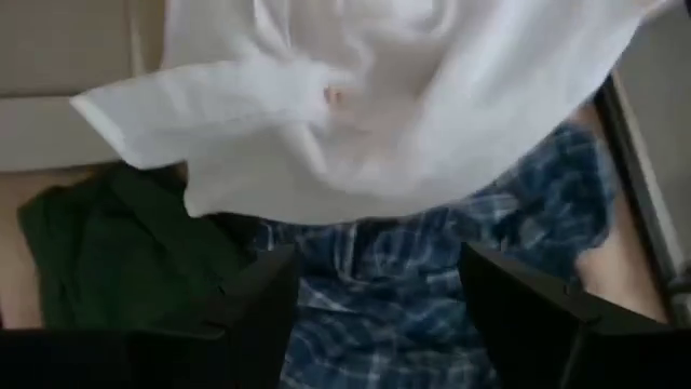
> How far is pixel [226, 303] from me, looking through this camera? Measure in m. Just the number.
0.066
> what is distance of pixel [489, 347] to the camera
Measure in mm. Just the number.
88
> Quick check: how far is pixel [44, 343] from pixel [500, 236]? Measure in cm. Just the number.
33.5
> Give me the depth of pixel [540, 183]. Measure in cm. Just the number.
32.0
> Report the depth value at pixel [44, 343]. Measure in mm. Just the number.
35
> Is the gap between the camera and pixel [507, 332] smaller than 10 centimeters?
yes
